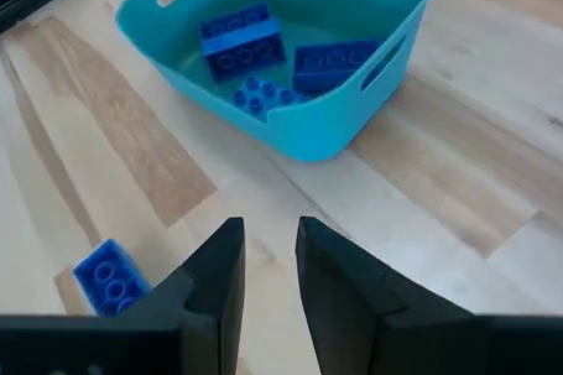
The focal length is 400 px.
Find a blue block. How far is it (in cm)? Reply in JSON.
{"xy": [108, 275], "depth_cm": 25.8}
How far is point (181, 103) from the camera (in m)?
0.35
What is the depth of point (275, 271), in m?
0.25
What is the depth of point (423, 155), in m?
0.26
